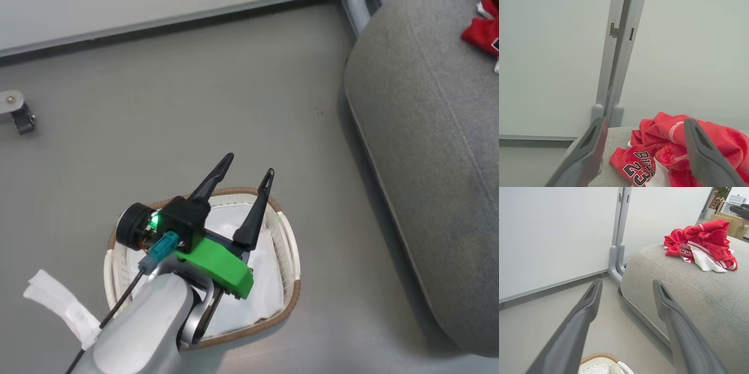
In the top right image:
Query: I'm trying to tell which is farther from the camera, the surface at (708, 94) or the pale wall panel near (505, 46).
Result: surface at (708, 94)
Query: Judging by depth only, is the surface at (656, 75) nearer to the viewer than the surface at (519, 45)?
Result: no
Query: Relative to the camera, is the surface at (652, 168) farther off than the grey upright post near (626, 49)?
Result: no
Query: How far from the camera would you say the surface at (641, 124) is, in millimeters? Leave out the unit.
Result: 347
